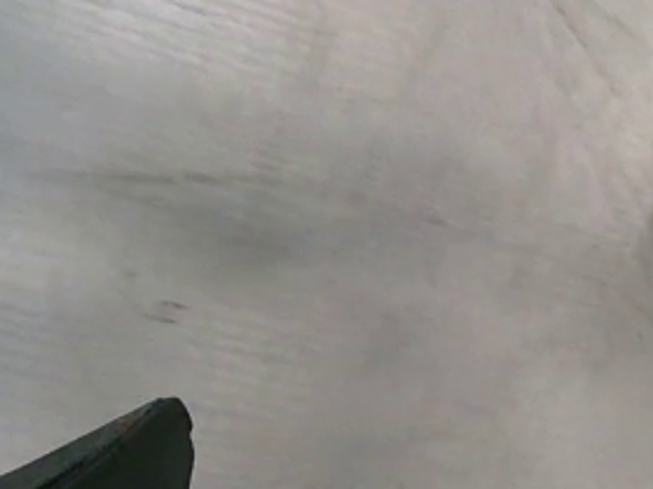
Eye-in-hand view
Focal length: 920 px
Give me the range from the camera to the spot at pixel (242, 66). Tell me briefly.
The z-distance from the camera to the spot at pixel (242, 66) is 22.9 centimeters.
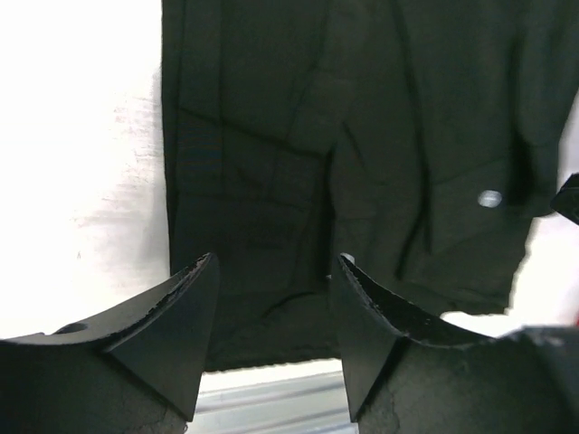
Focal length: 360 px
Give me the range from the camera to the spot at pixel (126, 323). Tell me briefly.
The z-distance from the camera to the spot at pixel (126, 323) is 7.8 centimeters.
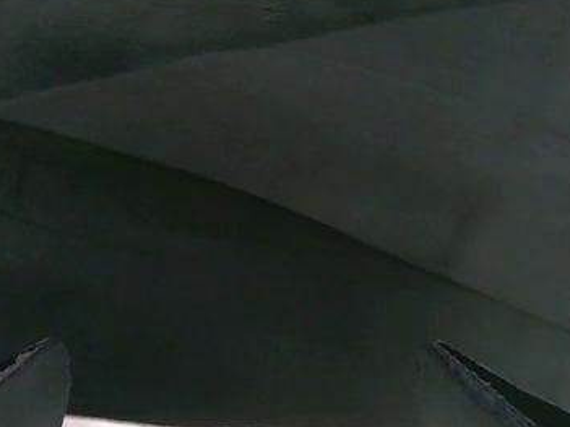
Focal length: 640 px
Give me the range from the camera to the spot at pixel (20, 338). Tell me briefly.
The z-distance from the camera to the spot at pixel (20, 338) is 16.5 centimeters.
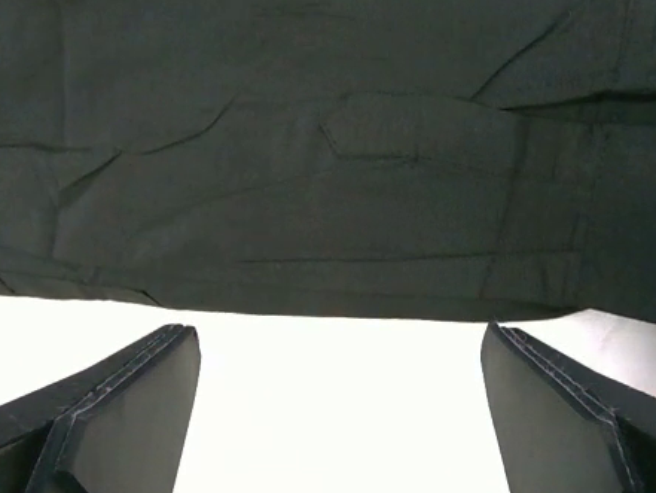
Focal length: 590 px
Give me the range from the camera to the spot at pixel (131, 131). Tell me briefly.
The z-distance from the camera to the spot at pixel (131, 131) is 27.3 centimeters.
